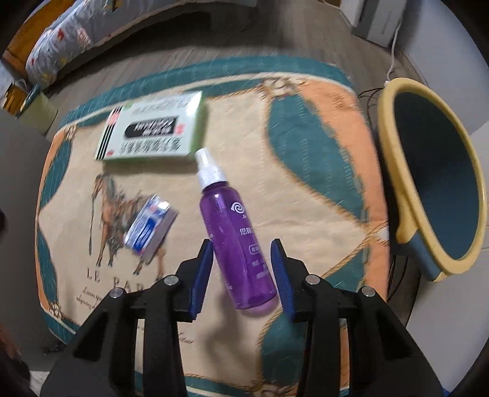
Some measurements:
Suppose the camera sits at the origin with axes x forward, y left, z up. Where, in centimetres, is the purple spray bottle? (10.6, 0.2, -2.5)
